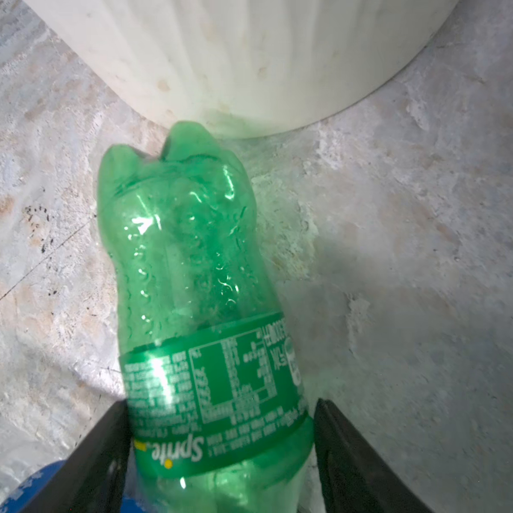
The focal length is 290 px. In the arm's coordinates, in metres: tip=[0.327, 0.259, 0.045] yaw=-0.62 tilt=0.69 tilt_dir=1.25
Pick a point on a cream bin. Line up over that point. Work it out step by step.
Cream bin: pixel (243, 58)
Spot straight below the gripper: (217, 417)
Error right in the image ≈ 0.014 m
Error up in the image ≈ 0.107 m
Image right, in the arm's axes = (cos(yaw), sin(yaw)) = (cos(-0.62), sin(-0.62)) = (0.814, -0.581)
Image up, in the arm's axes = (-sin(yaw), cos(yaw)) = (0.581, 0.814)
Move = error right * image right + error up * image up = 0.014 * (0.814, -0.581) + 0.107 * (0.581, 0.814) = (0.074, 0.079) m
Goal = tip + move = (0.327, 0.259) + (0.074, 0.079) = (0.401, 0.338) m
Length of the move = sqrt(0.074^2 + 0.079^2) = 0.108 m
Lined up to begin with (within 0.02 m)? 0.108 >= 0.02, so no
